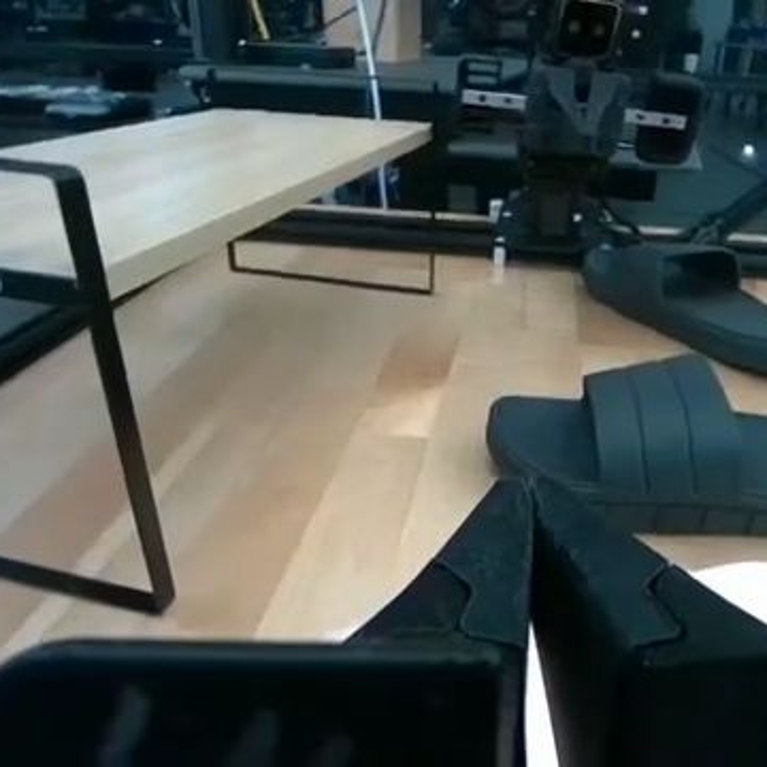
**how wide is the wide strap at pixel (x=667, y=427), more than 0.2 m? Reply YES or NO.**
NO

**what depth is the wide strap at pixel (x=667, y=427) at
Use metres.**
approx. 0.336 m

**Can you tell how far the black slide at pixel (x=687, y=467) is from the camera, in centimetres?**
approx. 33.0 cm

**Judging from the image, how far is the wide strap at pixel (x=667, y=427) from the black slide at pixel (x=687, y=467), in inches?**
approx. 0.8 in

